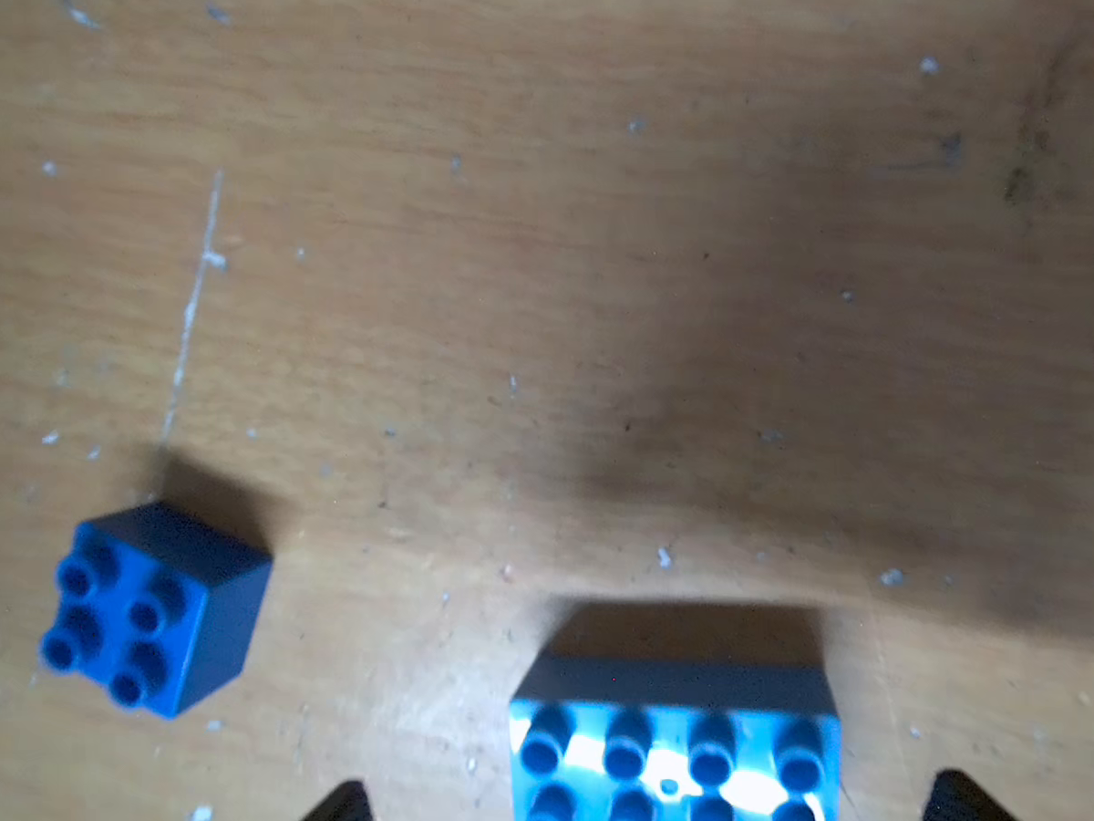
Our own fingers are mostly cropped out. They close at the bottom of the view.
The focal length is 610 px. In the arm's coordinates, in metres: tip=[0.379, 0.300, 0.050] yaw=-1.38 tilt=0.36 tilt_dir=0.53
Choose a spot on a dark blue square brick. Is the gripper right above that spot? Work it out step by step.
Dark blue square brick: at (160, 585)
Going straight down, the gripper lands at: (653, 731)
Offset right in the image ~ -0.102 m
Offset up in the image ~ 0.022 m
Image right, in the arm's axes = (cos(yaw), sin(yaw)) = (cos(-1.38), sin(-1.38)) = (0.190, -0.982)
Image up, in the arm's axes = (-sin(yaw), cos(yaw)) = (0.982, 0.190)
Move = offset right * image right + offset up * image up = -0.102 * (0.190, -0.982) + 0.022 * (0.982, 0.190) = (0.002, 0.104) m
Target = tip + move = (0.379, 0.300) + (0.002, 0.104) = (0.381, 0.404) m
Distance to move = sqrt(0.002**2 + 0.104**2) = 0.104 m
Lined up (within 0.02 m)? 0.104 >= 0.02, so no
